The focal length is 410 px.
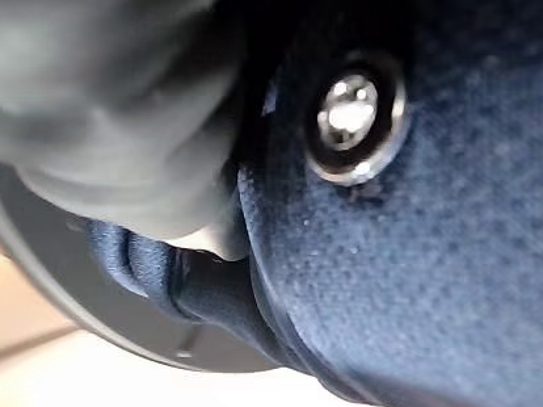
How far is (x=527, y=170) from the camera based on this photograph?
49mm

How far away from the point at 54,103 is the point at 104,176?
0.051 ft

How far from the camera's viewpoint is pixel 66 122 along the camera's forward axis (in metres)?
0.065

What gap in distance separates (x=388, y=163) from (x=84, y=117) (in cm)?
4.5

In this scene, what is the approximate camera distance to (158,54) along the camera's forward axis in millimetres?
61

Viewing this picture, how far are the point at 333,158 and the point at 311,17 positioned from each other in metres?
0.022

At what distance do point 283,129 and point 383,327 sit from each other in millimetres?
37

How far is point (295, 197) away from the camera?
0.072 meters

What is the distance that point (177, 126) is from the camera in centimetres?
7.1

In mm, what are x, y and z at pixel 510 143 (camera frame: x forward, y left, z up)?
(50, -28, 7)

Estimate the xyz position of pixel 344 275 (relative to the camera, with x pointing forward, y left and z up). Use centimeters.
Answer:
(6.5, -1.2, -1.1)

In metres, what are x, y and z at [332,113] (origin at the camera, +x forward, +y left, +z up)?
(0.064, -0.009, 0.013)

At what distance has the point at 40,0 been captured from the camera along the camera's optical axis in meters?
0.049

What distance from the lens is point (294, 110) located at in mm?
71

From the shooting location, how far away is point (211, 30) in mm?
67

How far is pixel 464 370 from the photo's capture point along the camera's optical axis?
0.057 m

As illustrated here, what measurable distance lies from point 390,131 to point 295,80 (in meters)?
0.020

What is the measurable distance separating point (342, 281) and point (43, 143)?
0.171 ft
